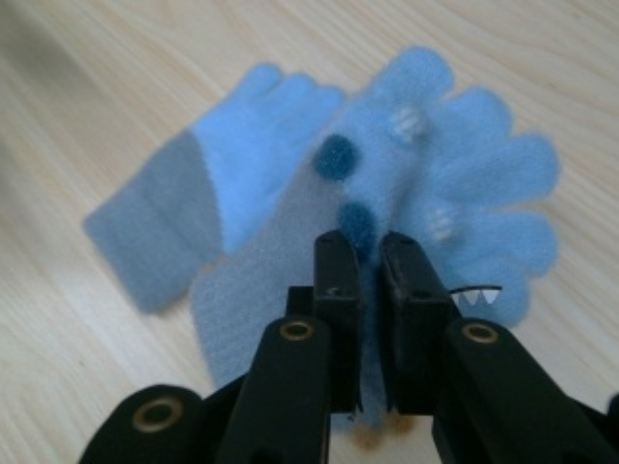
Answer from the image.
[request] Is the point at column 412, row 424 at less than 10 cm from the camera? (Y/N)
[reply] N
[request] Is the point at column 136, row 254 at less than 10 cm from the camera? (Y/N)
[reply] N
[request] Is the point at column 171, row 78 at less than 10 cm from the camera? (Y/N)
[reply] N
